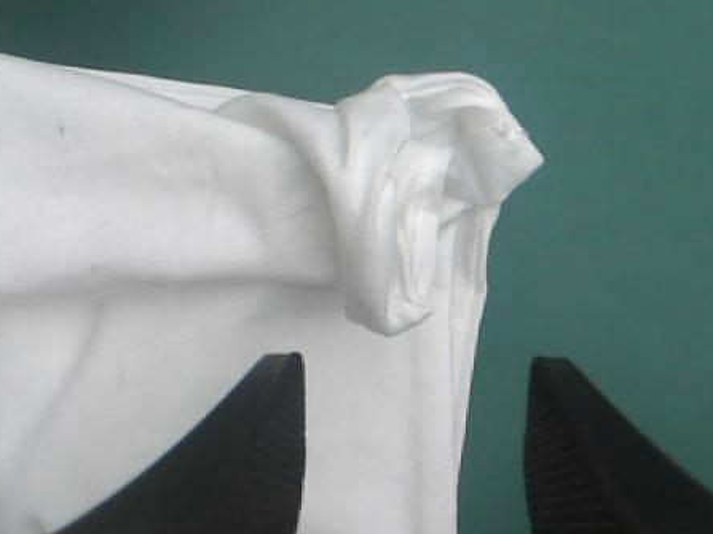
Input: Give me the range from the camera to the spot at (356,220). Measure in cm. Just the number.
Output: 17.7
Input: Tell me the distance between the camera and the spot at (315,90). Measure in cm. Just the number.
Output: 24.6
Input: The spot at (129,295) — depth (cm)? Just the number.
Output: 23.9
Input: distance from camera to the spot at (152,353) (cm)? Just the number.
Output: 24.2
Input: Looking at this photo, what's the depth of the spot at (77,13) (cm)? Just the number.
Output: 24.3
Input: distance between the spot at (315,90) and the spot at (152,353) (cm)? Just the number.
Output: 9.4
